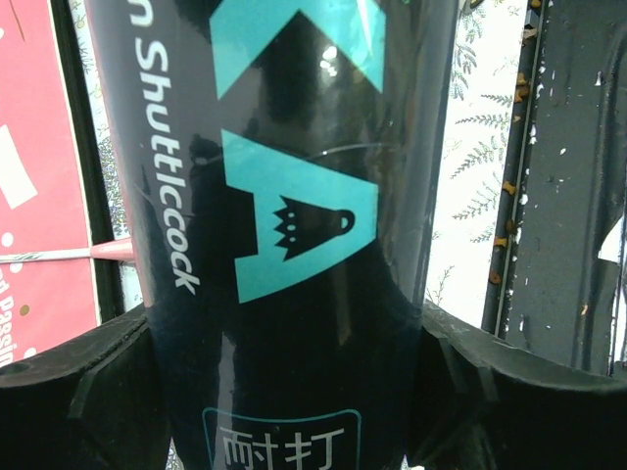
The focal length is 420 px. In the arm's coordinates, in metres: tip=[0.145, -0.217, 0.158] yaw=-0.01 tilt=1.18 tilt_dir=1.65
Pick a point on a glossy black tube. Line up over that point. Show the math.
Glossy black tube: at (295, 323)
Going straight down, the gripper lands at: (293, 292)
Offset right in the picture ≈ 0.017 m
Offset up in the picture ≈ -0.019 m
Picture right, in the arm's axes = (cos(yaw), sin(yaw)) = (cos(-0.01), sin(-0.01)) = (1.000, -0.010)
Picture up, in the arm's axes = (-sin(yaw), cos(yaw)) = (0.010, 1.000)
Move = offset right × picture right + offset up × picture up = 0.017 × (1.000, -0.010) + (-0.019) × (0.010, 1.000) = (0.017, -0.019) m
Goal = tip + move = (0.145, -0.217) + (0.017, -0.019) = (0.162, -0.236) m
Length of the move = √(0.017² + (-0.019)²) = 0.025 m
Lined up already (within 0.02 m)? 0.025 ≥ 0.02, so no
